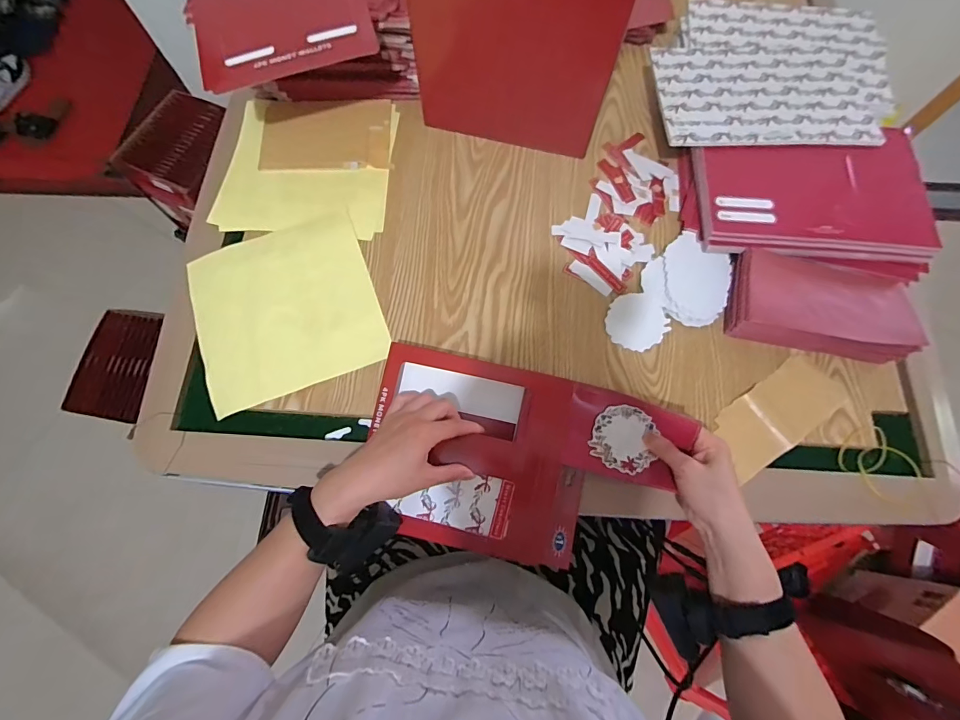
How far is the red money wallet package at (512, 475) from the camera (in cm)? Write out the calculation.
Edges: (370, 431), (582, 480)
True span: about 22.4 cm
Span in the image = sqrt((582 - 370)^2 + (480 - 431)^2) = 218 px
Focal length: about 430 px
Distance from the camera = focal length * true span / span in the image = 430 * 22.4 / 218 = 44.2 cm
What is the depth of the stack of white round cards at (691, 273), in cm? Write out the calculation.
Edges: (663, 251), (724, 310)
True span: about 10.2 cm
Span in the image = sqrt((724 - 663)^2 + (310 - 251)^2) = 85 px
Distance from the camera = focal length * true span / span in the image = 430 * 10.2 / 85 = 51.6 cm
